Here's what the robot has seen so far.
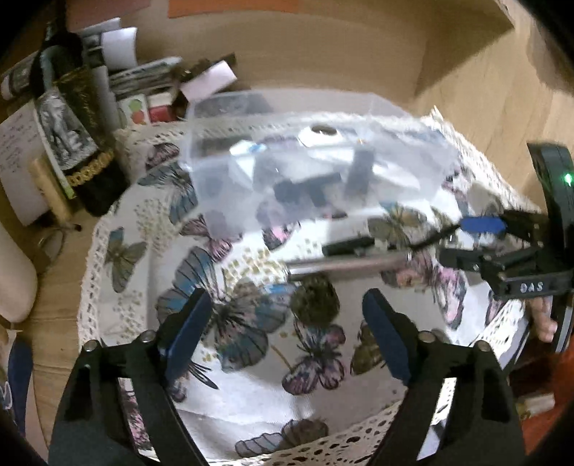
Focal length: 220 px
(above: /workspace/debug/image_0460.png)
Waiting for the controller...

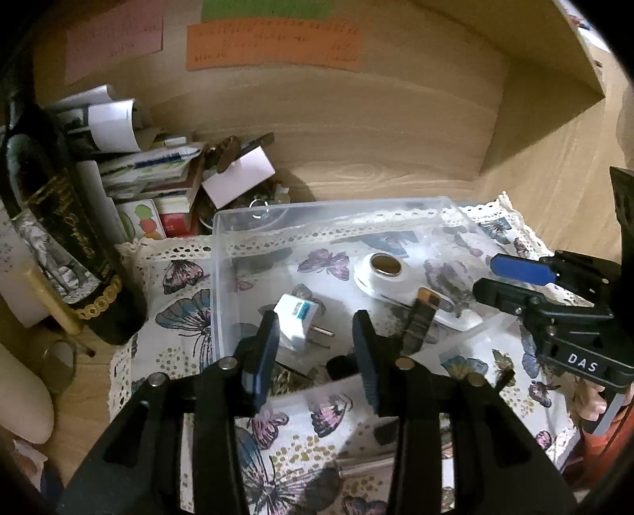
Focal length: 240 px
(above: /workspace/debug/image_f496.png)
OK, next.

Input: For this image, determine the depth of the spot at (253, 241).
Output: Around 0.242 m.
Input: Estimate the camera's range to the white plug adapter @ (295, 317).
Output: Around 0.164 m.
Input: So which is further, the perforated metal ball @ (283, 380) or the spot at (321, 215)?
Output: The spot at (321, 215) is farther.
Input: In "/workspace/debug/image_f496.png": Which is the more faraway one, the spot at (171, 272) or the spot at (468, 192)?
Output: It's the spot at (468, 192).
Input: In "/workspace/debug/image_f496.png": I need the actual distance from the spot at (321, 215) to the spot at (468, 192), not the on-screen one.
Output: My estimate is 0.389 m.
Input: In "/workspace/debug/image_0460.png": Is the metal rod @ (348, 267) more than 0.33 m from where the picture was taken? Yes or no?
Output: no
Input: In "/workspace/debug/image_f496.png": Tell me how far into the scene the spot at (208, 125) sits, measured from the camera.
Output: Roughly 0.241 m from the viewpoint.
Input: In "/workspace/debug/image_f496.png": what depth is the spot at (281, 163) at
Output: It's roughly 0.305 m from the lens.
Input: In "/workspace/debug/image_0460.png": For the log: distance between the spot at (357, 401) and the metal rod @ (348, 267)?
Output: Roughly 0.093 m in a straight line.
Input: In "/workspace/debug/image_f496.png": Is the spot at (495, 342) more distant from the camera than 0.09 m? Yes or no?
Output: yes
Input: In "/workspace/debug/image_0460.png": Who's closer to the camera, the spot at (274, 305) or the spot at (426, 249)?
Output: The spot at (274, 305) is closest.
